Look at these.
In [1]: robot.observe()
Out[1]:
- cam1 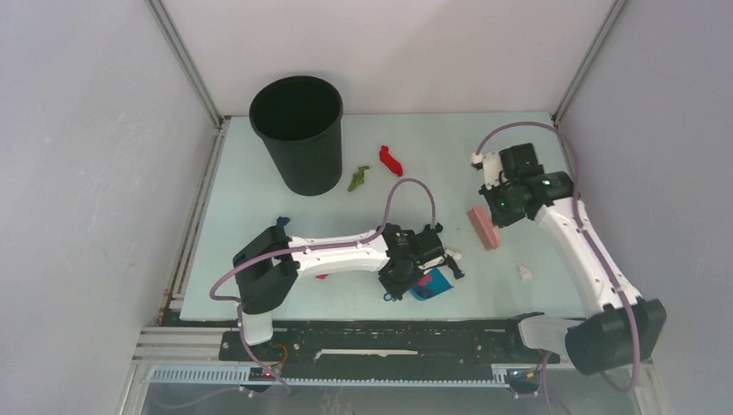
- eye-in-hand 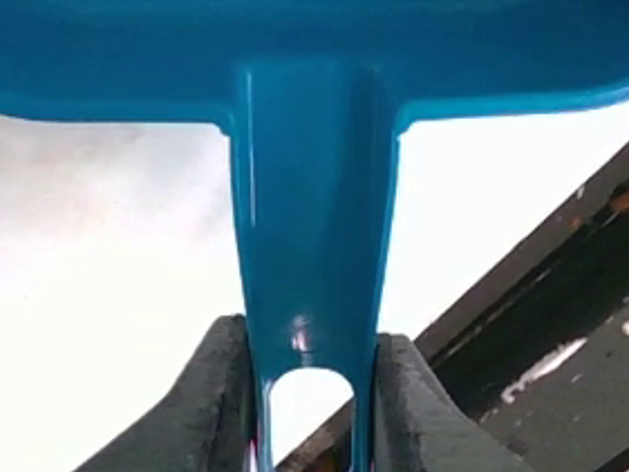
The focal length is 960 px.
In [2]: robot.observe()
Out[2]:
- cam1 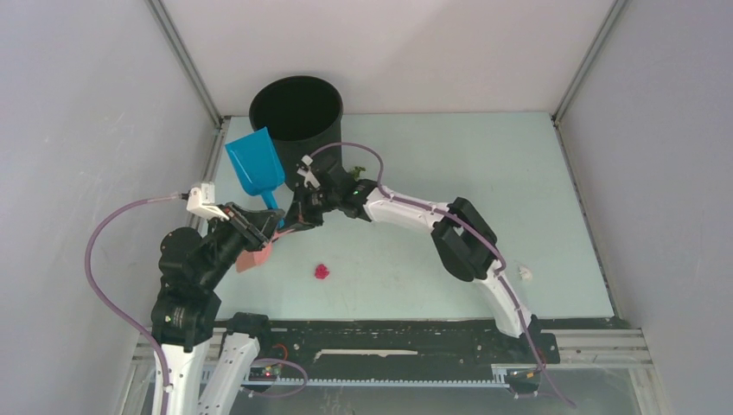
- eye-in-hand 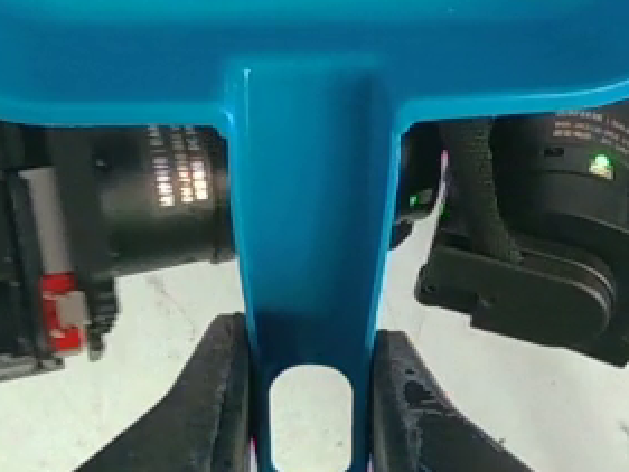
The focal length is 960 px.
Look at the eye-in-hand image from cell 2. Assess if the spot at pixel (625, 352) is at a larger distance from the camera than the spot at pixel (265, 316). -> yep
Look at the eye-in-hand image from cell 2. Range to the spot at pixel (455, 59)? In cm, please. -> 12.1
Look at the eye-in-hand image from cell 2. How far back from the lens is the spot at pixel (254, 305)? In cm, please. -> 12.8
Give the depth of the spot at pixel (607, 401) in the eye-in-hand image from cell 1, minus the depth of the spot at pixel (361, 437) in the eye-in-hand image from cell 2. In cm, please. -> 8.6
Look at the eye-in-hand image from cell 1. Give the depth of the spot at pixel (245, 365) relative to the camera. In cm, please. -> 12.2
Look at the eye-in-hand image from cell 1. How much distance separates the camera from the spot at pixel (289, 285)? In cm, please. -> 12.8
